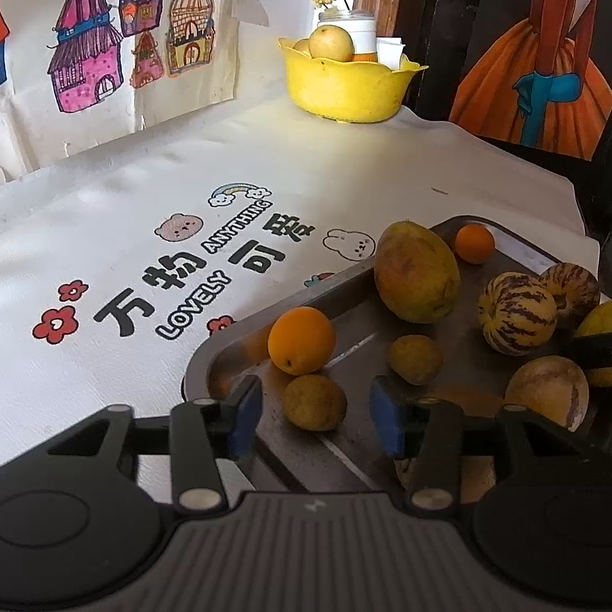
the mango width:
5.3cm
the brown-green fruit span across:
3.0cm
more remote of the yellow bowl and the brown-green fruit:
The yellow bowl
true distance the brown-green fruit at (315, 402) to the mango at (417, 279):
9.2cm
